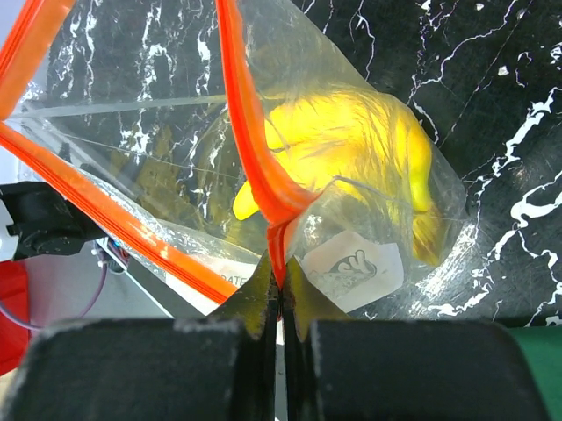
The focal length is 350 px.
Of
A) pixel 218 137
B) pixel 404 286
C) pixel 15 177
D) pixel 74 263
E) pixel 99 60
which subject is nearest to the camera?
pixel 404 286

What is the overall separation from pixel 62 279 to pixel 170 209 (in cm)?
37.1

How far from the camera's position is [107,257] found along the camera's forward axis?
55.1 cm

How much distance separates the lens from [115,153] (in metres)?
0.480

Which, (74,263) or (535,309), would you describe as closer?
(535,309)

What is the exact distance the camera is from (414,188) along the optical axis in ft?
0.811

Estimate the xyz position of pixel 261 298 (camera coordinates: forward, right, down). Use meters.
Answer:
(0.092, -0.006, 0.023)

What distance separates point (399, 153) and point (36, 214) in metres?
0.396

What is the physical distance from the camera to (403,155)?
243 mm

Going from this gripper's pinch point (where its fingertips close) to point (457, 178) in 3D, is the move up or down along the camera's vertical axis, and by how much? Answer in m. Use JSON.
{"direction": "up", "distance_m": 0.047}

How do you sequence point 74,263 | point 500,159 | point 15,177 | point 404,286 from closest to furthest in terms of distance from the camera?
point 500,159 < point 404,286 < point 74,263 < point 15,177

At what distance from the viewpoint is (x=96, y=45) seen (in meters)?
0.476

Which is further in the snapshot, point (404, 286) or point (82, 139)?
point (82, 139)

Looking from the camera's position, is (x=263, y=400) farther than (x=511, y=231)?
No

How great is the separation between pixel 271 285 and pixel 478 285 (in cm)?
23.6

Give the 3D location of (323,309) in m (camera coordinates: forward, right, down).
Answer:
(0.085, 0.010, 0.023)

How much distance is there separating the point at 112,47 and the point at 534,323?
1.826 feet

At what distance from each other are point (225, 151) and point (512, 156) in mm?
270

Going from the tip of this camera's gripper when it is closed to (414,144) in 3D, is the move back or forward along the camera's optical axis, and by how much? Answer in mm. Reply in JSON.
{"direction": "forward", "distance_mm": 97}

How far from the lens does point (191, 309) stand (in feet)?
1.507

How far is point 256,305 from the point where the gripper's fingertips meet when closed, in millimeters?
63

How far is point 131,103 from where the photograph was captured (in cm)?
45.5

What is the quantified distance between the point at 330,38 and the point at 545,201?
0.702 feet

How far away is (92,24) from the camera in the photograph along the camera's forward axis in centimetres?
47.3

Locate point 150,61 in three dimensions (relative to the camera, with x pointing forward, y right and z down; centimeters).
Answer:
(42.5, -16.7, -19.0)

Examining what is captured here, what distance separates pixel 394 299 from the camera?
313 millimetres

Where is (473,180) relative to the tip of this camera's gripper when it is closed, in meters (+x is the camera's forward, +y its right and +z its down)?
(0.113, 0.147, -0.046)
